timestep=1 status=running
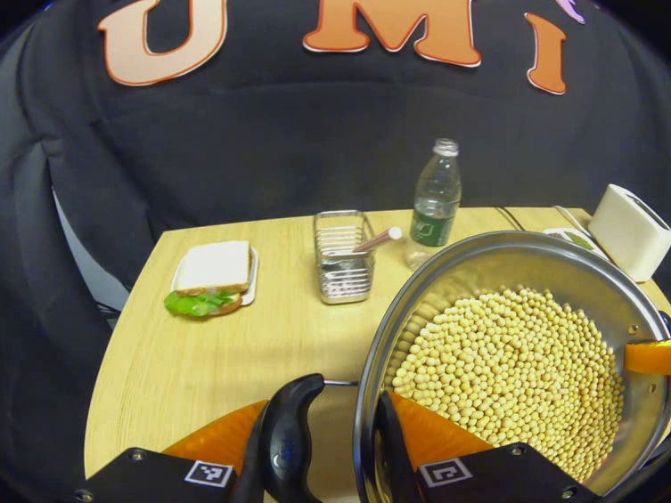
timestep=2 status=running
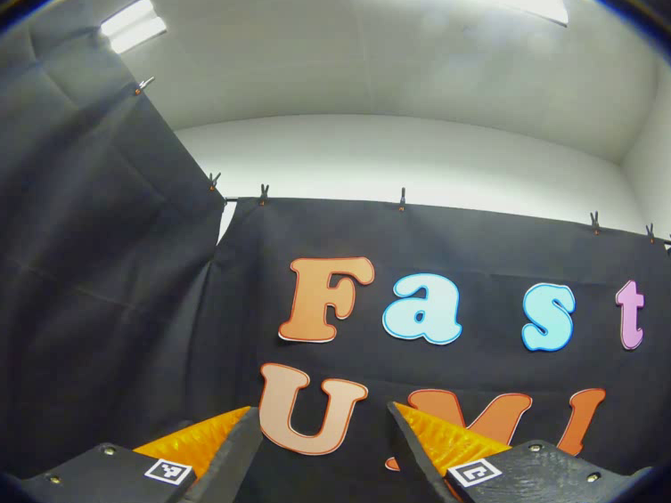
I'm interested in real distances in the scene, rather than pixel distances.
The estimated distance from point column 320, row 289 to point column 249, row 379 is 15 inches.
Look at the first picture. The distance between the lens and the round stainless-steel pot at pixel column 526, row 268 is 8 inches.
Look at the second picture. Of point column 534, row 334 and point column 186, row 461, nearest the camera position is point column 186, row 461.
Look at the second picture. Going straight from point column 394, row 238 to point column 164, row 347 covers 31 inches.
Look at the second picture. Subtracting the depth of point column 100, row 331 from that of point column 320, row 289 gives 13 inches.
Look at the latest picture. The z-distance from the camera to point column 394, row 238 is 33 inches.
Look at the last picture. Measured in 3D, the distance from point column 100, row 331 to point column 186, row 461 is 27 inches.
